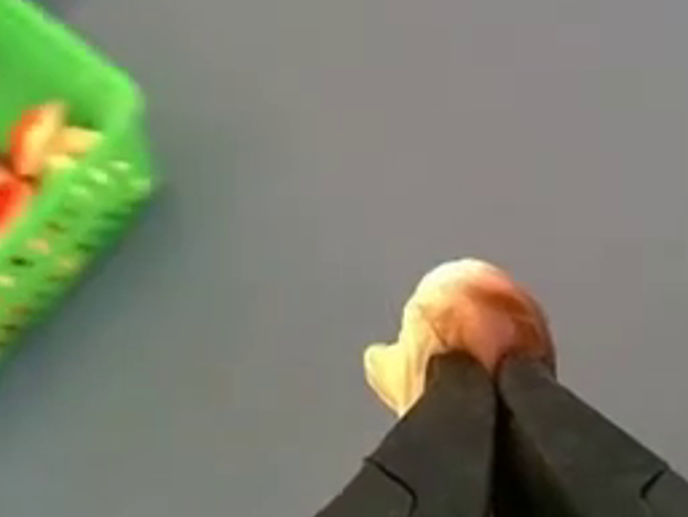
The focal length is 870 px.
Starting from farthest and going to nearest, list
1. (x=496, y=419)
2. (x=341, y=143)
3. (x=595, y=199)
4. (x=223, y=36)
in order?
(x=223, y=36), (x=341, y=143), (x=595, y=199), (x=496, y=419)

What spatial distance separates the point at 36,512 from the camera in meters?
0.290

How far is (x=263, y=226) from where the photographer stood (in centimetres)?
29.6

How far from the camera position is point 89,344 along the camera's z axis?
0.302 metres

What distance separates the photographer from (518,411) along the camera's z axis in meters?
0.088

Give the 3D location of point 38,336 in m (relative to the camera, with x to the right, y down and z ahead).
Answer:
(-0.106, 0.027, 0.308)

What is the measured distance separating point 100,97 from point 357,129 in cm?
8.4

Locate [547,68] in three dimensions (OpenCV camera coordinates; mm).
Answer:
(67, -63, 282)

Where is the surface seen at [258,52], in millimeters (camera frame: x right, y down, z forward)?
(-31, -75, 317)

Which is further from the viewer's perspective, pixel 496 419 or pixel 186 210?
pixel 186 210

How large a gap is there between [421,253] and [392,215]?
17 millimetres

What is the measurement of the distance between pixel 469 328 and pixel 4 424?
0.239m

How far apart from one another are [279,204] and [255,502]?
9.7cm

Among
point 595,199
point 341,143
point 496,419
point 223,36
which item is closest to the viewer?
point 496,419

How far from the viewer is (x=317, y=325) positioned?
0.920 feet

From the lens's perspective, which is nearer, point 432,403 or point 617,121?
point 432,403

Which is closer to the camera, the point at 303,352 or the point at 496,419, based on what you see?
the point at 496,419

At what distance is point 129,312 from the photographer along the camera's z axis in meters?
0.301

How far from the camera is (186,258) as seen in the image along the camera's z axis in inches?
11.84

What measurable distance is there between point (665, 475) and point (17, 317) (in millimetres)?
258

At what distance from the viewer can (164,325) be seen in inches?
11.65

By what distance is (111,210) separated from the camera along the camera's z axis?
0.964 ft

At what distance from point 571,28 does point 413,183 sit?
0.074 m
